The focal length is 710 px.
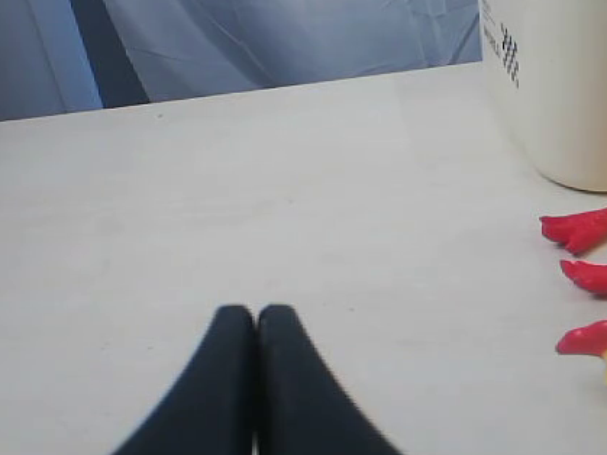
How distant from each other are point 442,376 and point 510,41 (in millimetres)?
244

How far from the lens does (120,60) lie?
98.7 centimetres

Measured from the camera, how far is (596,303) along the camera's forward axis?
396 mm

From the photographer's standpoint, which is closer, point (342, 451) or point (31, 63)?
point (342, 451)

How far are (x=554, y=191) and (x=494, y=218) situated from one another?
0.048 metres

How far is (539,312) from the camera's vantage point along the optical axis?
39.5cm

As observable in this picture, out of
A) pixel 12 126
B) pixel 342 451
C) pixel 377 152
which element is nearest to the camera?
pixel 342 451

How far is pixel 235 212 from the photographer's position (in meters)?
0.514

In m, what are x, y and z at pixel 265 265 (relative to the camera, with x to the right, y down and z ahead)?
(-0.024, 0.024, 0.457)

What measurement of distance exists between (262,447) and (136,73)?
0.936m

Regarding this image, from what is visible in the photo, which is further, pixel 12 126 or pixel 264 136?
pixel 12 126

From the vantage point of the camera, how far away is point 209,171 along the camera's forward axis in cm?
56.7

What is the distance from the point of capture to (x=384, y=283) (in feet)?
1.411

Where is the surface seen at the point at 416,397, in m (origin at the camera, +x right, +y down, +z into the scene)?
(0.054, 0.081, 0.359)

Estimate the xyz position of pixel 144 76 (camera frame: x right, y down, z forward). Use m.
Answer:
(-0.225, -0.213, 0.980)

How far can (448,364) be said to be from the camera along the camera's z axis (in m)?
0.373

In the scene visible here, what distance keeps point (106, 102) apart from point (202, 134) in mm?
489

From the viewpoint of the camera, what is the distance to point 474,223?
1.530ft

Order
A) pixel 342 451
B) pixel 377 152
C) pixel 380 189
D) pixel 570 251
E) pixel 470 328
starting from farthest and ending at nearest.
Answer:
pixel 377 152
pixel 380 189
pixel 570 251
pixel 470 328
pixel 342 451

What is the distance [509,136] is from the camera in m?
0.549

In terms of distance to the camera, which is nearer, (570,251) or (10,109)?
(570,251)

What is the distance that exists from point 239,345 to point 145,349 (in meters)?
0.322

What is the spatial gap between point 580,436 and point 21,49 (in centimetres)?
98.4
